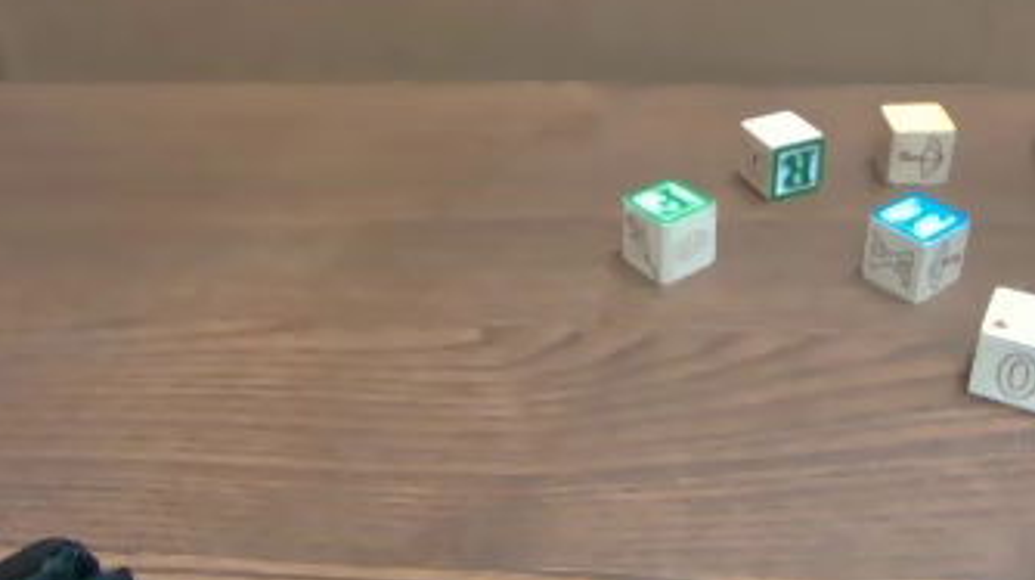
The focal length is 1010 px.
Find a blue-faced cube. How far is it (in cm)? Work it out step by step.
Location: (918, 227)
Edges: (907, 298), (923, 200)
Size in pixels = √((923 - 907)² + (298 - 200)²) = 99 px
Real size ≈ 4.0 cm
Distance = focal length × real size / size in pixels = 1010 × 4.0 / 99 = 40.8 cm
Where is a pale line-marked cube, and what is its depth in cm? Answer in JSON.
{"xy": [1030, 333], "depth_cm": 34.5}
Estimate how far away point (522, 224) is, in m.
0.474
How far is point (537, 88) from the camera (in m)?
0.611
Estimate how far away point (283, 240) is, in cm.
47.1
